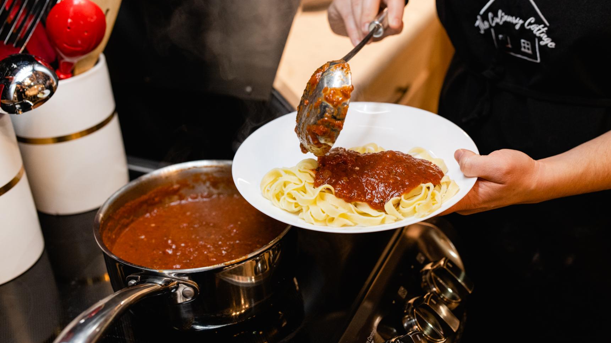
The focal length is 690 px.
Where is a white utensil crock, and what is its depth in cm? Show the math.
Location: (73, 145)
Opposite edges: (62, 213), (99, 55)
Size in the image = √((99 - 62)² + (213 - 55)²) = 162 px
True size ≈ 17.6 cm
Distance from the camera = focal length × true size / size in the image = 690 × 17.6 / 162 = 75.0 cm
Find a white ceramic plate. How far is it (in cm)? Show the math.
Location: (352, 135)
Opposite edges: (231, 168), (468, 137)
Size in the image = √((468 - 231)² + (168 - 137)²) = 239 px
True size ≈ 26.5 cm
Distance from the camera = focal length × true size / size in the image = 690 × 26.5 / 239 = 76.5 cm
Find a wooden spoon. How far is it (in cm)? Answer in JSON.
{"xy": [110, 14], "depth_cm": 75.9}
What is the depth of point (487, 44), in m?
0.833
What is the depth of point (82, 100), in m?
0.715
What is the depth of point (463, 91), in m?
0.916
